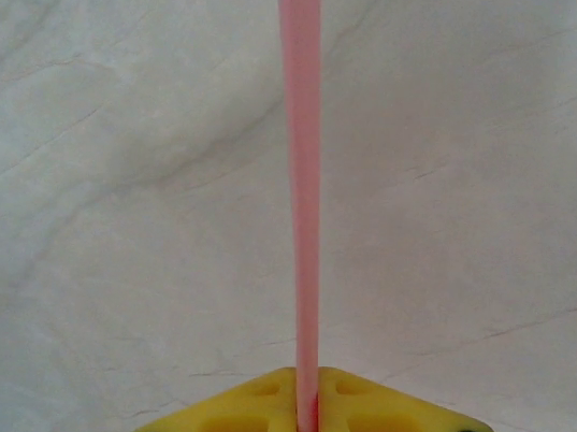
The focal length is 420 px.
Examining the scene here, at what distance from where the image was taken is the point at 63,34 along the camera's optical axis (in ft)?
0.815

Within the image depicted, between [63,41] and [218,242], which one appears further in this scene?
[63,41]

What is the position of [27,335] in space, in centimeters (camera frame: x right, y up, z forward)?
(-15.3, -7.0, 24.8)

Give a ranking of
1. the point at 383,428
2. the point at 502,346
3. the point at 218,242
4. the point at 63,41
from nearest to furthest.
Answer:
the point at 383,428
the point at 502,346
the point at 218,242
the point at 63,41

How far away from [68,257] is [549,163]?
0.254 m

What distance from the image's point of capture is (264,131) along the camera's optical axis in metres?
0.217

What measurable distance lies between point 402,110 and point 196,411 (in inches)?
6.69

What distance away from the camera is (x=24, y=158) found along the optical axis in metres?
0.252

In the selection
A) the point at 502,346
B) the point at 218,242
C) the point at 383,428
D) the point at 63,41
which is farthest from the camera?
the point at 63,41

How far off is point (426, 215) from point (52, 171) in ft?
0.685

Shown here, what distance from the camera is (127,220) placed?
0.769 ft

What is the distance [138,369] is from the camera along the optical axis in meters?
0.230

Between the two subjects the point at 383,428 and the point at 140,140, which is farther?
the point at 140,140

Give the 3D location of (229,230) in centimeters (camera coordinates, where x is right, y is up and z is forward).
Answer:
(-3.0, -0.8, 22.0)

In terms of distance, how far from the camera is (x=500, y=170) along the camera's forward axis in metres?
0.189

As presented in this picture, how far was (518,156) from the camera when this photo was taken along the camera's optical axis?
188 mm

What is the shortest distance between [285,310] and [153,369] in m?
0.082

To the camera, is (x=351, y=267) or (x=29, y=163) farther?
(x=29, y=163)

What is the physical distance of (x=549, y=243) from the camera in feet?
0.601

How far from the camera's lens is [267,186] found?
0.216 m

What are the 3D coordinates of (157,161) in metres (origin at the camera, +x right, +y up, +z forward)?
(-0.071, 0.029, 0.231)

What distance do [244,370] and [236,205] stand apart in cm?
8.5

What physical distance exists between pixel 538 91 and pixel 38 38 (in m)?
0.271
